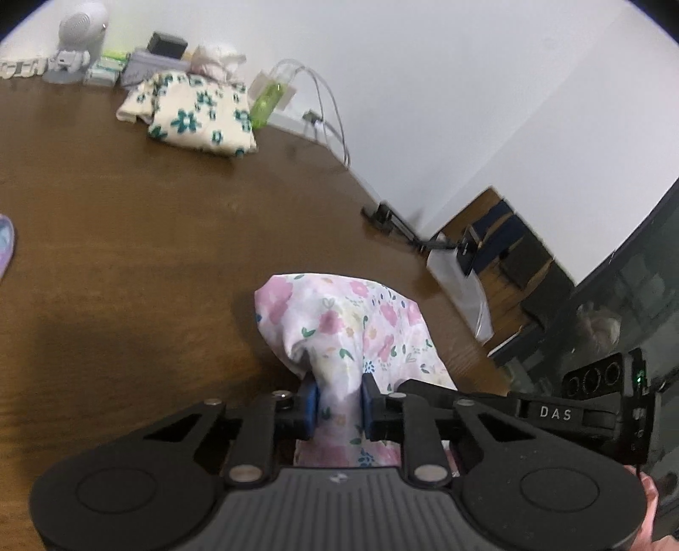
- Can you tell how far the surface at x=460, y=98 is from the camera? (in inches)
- ~28.3 in
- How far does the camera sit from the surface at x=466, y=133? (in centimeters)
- ~85.8 cm
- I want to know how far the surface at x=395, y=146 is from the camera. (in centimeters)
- ~79.7 cm
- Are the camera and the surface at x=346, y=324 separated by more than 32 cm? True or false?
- False
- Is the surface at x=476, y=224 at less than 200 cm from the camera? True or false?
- True
